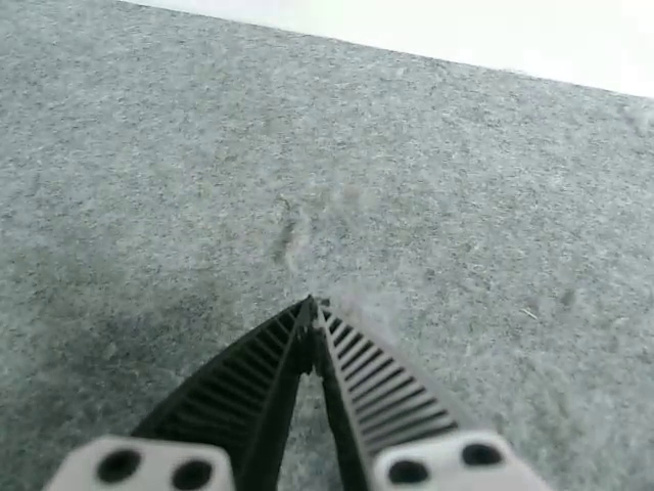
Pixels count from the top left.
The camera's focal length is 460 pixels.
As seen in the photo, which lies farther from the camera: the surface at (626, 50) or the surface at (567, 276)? The surface at (626, 50).
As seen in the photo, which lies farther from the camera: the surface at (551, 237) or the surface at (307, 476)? The surface at (551, 237).
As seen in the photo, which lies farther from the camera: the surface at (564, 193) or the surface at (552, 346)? The surface at (564, 193).
